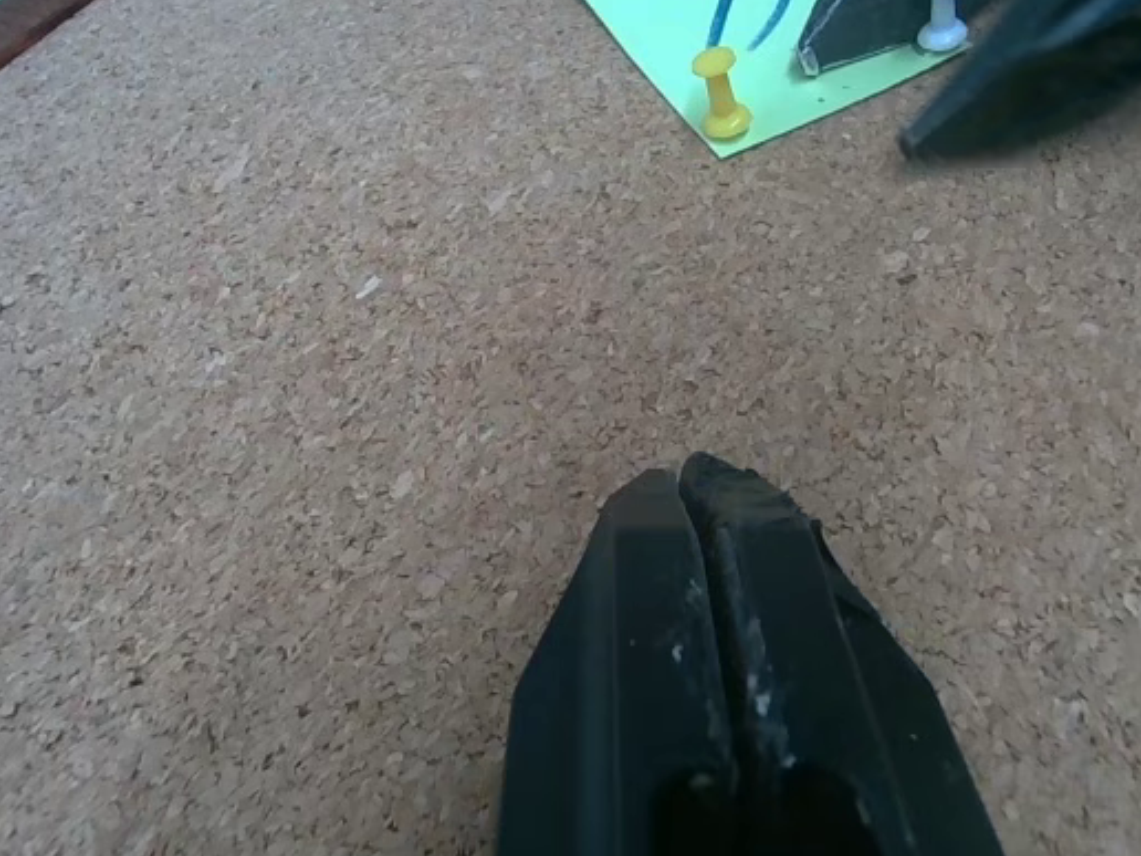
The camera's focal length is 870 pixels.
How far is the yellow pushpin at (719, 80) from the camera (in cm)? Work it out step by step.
Physical size ≈ 1.4 cm
Edge pixels: (713, 47), (730, 138)
Size in pixels = √((730 - 713)² + (138 - 47)²) = 93 px
Depth = focal length · physical size / size in pixels = 870 · 1.4 / 93 = 13.1 cm
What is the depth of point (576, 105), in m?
0.151
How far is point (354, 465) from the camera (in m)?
0.113
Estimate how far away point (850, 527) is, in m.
0.102
